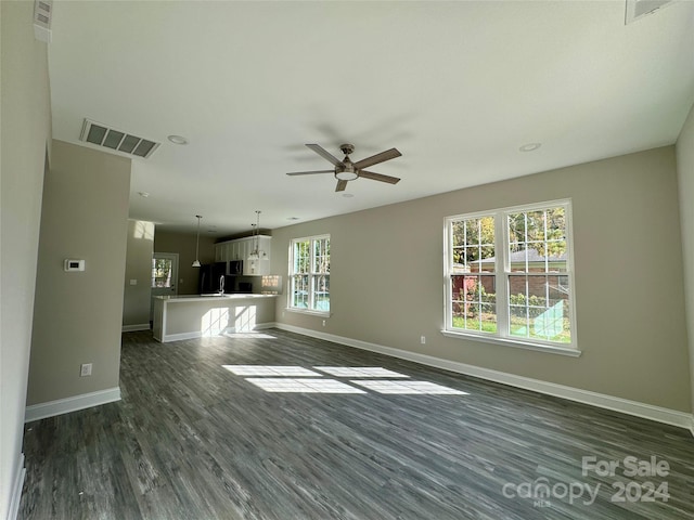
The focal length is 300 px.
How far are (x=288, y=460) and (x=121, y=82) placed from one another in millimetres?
2985

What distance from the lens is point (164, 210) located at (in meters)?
6.07

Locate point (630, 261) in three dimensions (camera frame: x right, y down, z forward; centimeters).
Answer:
(302, 2, 316)

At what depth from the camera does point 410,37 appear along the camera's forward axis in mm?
1663

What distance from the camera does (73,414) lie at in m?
2.90

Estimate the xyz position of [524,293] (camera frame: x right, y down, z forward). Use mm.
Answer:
(2336, 436, 3900)

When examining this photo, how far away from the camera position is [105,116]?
8.14ft

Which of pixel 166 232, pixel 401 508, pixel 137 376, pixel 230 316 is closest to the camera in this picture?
pixel 401 508

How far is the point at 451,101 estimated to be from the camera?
2252mm

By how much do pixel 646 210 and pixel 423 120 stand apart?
2622mm

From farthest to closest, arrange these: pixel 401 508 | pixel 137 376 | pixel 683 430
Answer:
pixel 137 376
pixel 683 430
pixel 401 508

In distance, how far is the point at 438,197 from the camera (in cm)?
479

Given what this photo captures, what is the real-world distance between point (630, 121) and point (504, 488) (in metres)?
3.11

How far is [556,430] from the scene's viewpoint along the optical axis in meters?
2.73

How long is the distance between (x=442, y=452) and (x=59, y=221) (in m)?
4.14

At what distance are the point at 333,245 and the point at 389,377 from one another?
10.8 ft

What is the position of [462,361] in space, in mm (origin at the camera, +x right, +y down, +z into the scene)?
(1703, 1495, 4363)

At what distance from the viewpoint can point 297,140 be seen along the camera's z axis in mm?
2881

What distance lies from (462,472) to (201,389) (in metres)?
2.99

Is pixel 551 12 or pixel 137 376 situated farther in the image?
pixel 137 376

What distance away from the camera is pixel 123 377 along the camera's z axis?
3943 millimetres

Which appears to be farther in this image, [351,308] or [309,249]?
[309,249]

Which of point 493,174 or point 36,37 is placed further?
point 493,174
